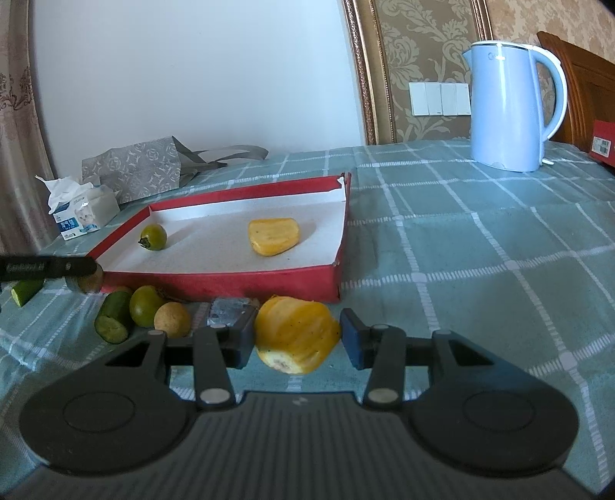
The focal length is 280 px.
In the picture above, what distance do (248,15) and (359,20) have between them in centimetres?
32.9

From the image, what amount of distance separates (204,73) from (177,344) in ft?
2.878

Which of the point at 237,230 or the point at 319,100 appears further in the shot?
the point at 319,100

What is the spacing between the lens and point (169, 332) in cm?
19.2

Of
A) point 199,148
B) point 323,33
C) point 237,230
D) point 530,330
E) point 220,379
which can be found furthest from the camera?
point 199,148

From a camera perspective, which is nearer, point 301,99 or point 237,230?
point 237,230

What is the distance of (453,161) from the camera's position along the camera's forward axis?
0.454m

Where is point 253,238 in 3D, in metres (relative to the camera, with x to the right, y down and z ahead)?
(-0.045, -0.005, 0.282)

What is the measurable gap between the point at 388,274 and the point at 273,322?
138mm

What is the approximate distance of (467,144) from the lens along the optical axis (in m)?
0.548

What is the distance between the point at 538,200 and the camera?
0.288m

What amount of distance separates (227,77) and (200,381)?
2.848 feet

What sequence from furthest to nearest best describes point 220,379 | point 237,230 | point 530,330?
point 237,230
point 530,330
point 220,379

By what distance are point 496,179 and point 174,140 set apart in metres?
0.612

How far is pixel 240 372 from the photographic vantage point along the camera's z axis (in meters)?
0.170

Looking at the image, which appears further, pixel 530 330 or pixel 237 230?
pixel 237 230

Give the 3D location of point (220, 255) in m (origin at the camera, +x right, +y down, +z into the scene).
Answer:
(-0.085, 0.013, 0.304)

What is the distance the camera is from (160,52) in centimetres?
68.7

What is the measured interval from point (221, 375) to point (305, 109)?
814 millimetres

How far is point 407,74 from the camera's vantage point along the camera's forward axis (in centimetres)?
60.0

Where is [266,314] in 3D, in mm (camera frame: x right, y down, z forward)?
(-15, 32, 128)

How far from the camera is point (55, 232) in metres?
0.918

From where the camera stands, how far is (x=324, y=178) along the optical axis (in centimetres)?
36.0
